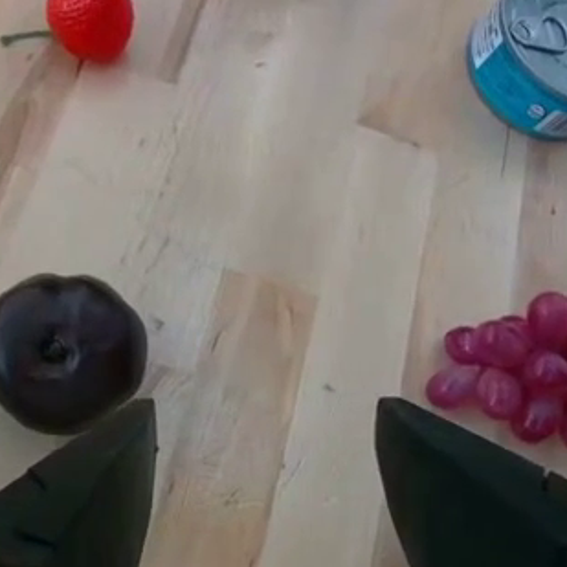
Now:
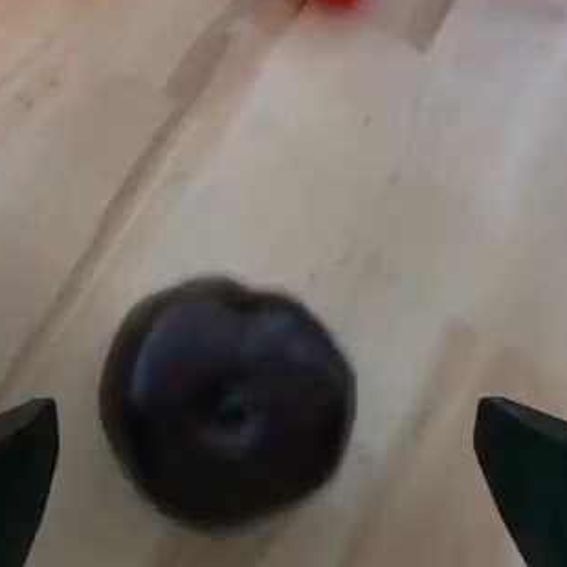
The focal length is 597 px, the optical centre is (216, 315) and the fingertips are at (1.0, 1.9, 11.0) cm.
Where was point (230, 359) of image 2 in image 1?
[51, 322]
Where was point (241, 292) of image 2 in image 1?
[53, 280]
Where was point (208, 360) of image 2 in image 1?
[36, 326]
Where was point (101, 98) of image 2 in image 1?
out of view
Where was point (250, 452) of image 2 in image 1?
[74, 375]
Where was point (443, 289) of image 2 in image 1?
[216, 250]
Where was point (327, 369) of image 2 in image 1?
[115, 312]
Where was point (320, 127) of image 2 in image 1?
[108, 154]
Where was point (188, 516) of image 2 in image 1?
[50, 427]
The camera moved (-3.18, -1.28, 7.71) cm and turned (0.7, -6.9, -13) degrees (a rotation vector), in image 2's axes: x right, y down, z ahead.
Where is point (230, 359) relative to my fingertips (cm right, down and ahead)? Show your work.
In image 1: (51, 322)
Lens distortion: small
Without the rotation = (51, 322) rotated by (-0.7, 6.9, 13) degrees = (127, 301)
Shift in x = 127 - 230 = -103 px
Pixels from centre = 127 - 216 = -89 px
Depth = (focal length * move right - pixels from centre * move ahead) / shift = (597 * (-3.18) - (-89) * 7.71) / (-103) = (-1898.46 - (-686.19)) / (-103) = -1212.27 / (-103) = 11.8 cm
Right of the camera = (x - centre x) * depth / focal length = (230 - 216) * 11.8 / 597 = 0.3 cm
Down from the camera = (y - centre y) * depth / focal length = (359 - 315) * 11.8 / 597 = 0.9 cm
Offset = (right, down, depth) - fingertips = (0.3, 0.9, 11.8) - (1.0, 1.9, 11.0) = (-0.7, -1.0, 0.8) cm
Is that point where the fingertips would close? maybe
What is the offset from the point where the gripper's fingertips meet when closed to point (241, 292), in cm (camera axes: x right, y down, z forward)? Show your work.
In image 1: (53, 280)
Lens distortion: small
Without the rotation = (53, 280) rotated by (-0.7, 6.9, 13) degrees = (138, 261)
Shift in x = 138 - 241 = -103 px
Pixels from centre = 138 - 216 = -78 px
Depth = (focal length * move right - pixels from centre * move ahead) / shift = (597 * (-3.18) - (-78) * 7.71) / (-103) = (-1898.46 - (-601.38)) / (-103) = -1297.08 / (-103) = 12.6 cm
Right of the camera = (x - centre x) * depth / focal length = (241 - 216) * 12.6 / 597 = 0.5 cm
Down from the camera = (y - centre y) * depth / focal length = (292 - 315) * 12.6 / 597 = -0.5 cm
Offset = (right, down, depth) - fingertips = (0.5, -0.5, 12.6) - (1.0, 1.9, 11.0) = (-0.5, -2.4, 1.6) cm
Is that point where the fingertips would close? no
